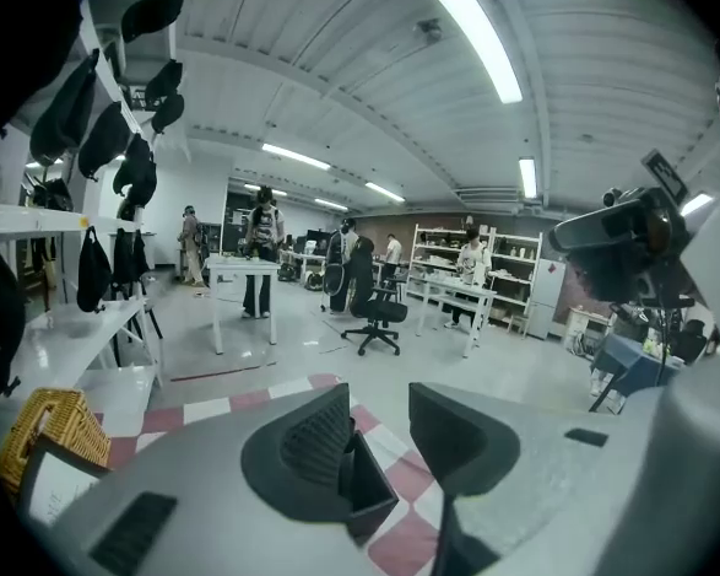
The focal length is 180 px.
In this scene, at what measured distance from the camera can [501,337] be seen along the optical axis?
2.54m

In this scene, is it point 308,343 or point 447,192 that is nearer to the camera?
point 308,343

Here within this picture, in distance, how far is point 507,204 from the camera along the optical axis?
3.05 metres

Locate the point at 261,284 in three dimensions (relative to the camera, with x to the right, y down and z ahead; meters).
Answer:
(-1.254, -0.053, 2.243)

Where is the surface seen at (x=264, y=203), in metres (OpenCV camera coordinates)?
(-1.136, -0.999, 1.984)

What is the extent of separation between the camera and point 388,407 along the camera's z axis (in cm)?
108.2

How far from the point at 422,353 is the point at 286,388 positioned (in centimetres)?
180.0

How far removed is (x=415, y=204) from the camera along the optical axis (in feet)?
16.18

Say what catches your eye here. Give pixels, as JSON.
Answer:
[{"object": "small dark box-shaped pen holder", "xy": [363, 485]}]

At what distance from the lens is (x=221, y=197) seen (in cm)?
356.8

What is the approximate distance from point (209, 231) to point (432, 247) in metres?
5.24

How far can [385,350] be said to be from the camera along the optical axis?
185.0 cm

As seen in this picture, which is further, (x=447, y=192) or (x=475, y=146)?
(x=447, y=192)

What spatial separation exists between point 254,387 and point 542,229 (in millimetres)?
5195

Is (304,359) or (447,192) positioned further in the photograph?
(447,192)

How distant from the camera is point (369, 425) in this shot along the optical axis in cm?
29.9

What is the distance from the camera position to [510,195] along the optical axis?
2.86m

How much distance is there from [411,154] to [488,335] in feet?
10.48
